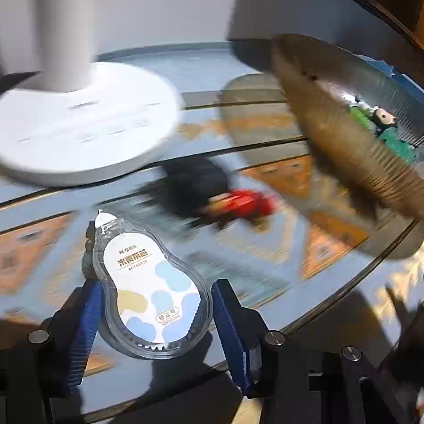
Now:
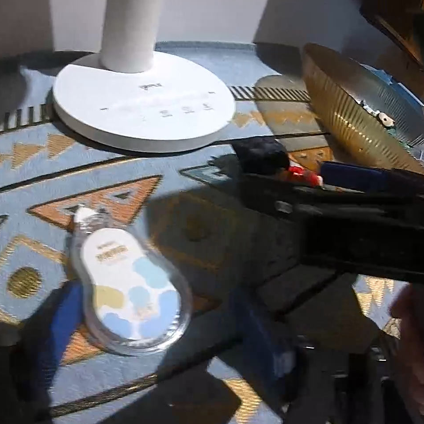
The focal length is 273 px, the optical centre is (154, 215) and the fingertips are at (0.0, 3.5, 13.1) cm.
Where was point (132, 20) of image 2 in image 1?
[59, 35]
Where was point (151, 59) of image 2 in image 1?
[91, 74]
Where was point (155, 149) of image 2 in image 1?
[71, 180]
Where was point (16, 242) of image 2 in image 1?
out of view
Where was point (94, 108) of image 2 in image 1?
[15, 140]
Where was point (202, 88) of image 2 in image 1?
[142, 100]
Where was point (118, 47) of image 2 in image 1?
[51, 66]
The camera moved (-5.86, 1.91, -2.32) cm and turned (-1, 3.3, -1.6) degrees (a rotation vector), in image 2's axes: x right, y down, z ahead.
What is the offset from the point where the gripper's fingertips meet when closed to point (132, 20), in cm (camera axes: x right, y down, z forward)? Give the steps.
Same point in image 1: (59, 35)
Lens distortion: too large to triangulate
Estimated depth ≈ 17.7 cm
Right of the camera ≈ -1.8 cm
Down from the camera ≈ -15.7 cm
From the fingertips = (right, down, depth) - fingertips = (-1.8, -15.7, 17.7) - (0.0, 3.5, 13.1) = (-1.8, -19.2, 4.6) cm
Would the fingertips close on that exact spot? no
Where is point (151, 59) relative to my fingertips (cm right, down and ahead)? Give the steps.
Same point in image 1: (91, 74)
Lens distortion: too large to triangulate
Estimated depth ≈ 22.2 cm
Right of the camera ≈ -0.2 cm
Down from the camera ≈ -14.4 cm
From the fingertips = (right, down, depth) - fingertips = (-0.2, -14.4, 22.2) - (0.0, 3.5, 13.1) = (-0.2, -17.9, 9.1) cm
Would the fingertips close on that exact spot? no
